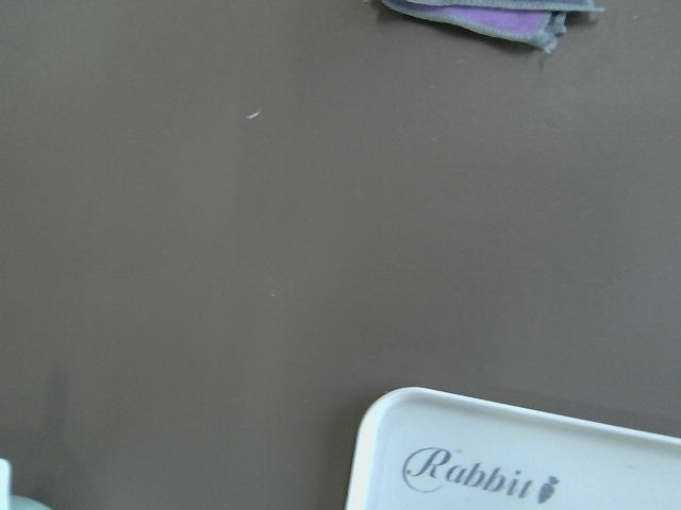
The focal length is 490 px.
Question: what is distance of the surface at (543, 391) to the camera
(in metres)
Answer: approx. 0.290 m

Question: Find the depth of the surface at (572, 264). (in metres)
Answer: approx. 0.293 m

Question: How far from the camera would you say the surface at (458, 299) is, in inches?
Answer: approx. 12.0 in

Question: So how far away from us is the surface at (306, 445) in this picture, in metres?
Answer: approx. 0.316 m

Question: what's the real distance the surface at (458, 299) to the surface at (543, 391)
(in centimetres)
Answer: approx. 7.2 cm

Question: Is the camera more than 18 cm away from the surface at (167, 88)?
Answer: yes

